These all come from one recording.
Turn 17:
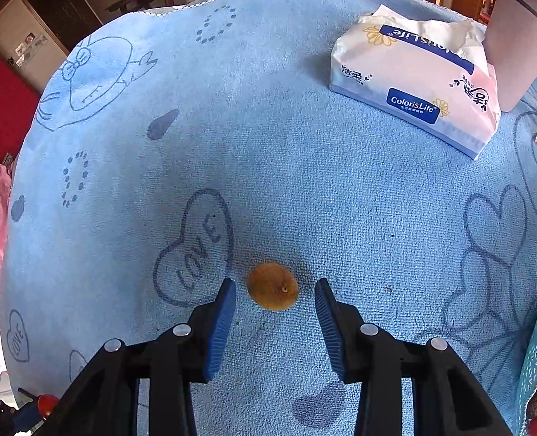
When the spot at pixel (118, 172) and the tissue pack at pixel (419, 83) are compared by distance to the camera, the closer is the tissue pack at pixel (419, 83).
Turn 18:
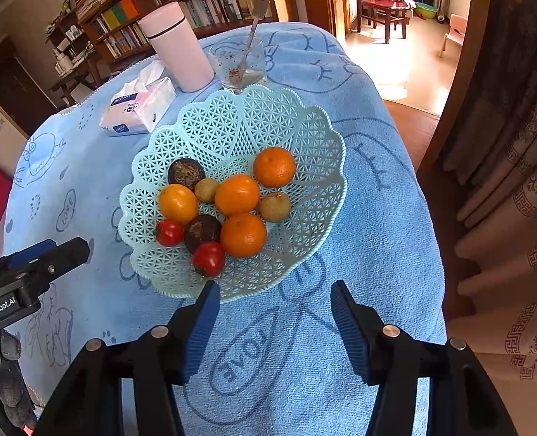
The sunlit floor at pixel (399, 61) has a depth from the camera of 146.8 cm.
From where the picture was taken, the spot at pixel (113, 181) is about 30.1 cm away.
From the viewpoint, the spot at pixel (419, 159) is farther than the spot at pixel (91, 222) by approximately 73.6 cm.
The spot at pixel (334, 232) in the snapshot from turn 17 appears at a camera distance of 13.5 cm.
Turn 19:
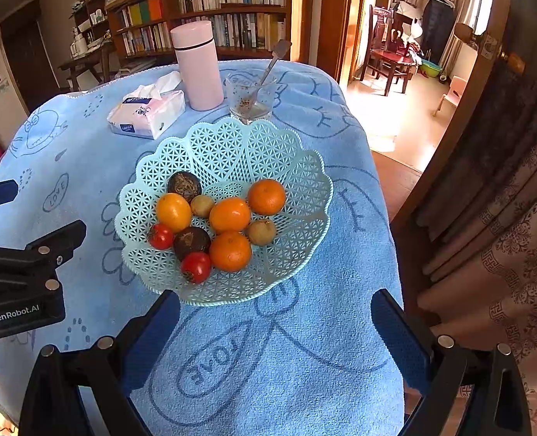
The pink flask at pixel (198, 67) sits 31.1 cm from the camera.
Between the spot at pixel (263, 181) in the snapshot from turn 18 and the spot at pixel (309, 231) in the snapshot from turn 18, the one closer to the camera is the spot at pixel (309, 231) in the snapshot from turn 18.
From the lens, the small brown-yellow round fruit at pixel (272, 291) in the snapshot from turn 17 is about 11.8 cm away.
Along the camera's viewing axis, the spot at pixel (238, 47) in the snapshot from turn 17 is 20.1 cm out.
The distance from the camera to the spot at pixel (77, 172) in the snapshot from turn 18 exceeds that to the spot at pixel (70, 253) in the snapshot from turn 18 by 22.2 cm.
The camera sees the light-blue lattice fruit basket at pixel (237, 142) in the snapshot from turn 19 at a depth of 28.2 cm.
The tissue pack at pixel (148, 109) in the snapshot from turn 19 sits 31.4 cm from the camera.
